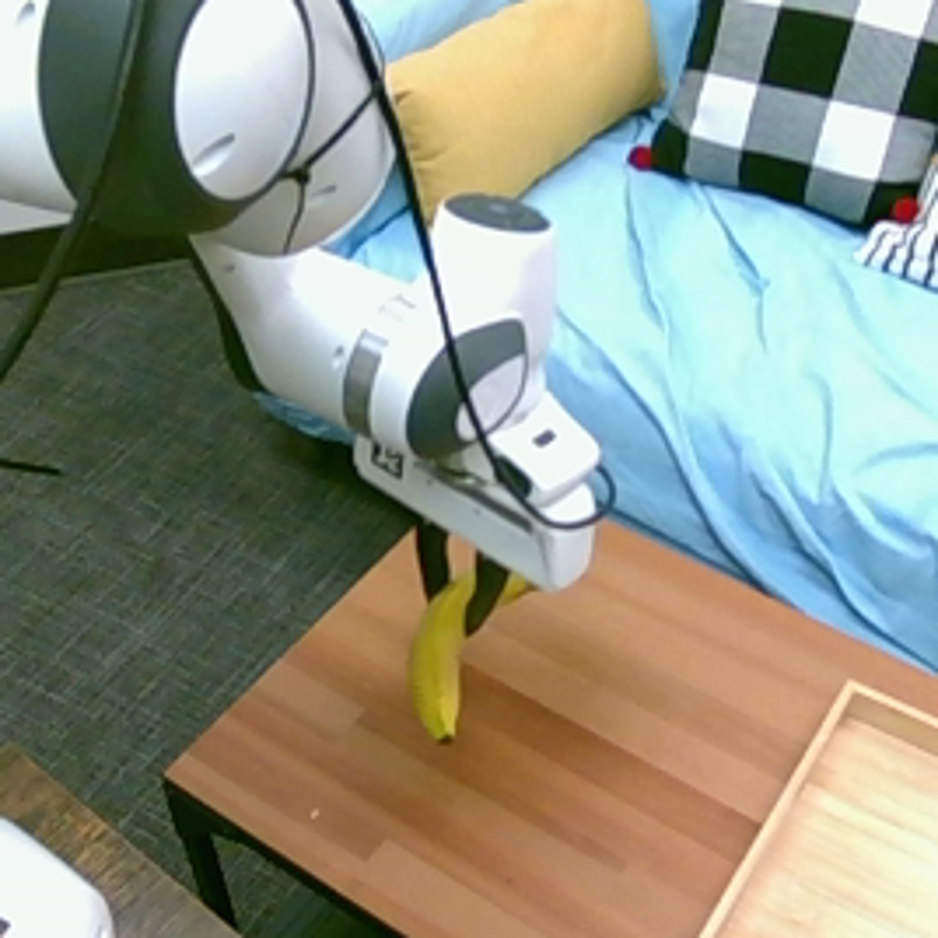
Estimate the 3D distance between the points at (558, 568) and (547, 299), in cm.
18.9
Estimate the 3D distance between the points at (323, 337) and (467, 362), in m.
0.090
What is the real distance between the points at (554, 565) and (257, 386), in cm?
24.0
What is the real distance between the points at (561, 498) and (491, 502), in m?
0.062
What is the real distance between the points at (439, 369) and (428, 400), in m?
0.019
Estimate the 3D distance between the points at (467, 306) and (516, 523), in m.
0.195
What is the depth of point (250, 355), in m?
0.865
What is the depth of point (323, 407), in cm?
86.6
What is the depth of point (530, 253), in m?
0.863
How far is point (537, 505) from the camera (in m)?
0.950
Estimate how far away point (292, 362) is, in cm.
85.5
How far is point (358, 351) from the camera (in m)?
0.837
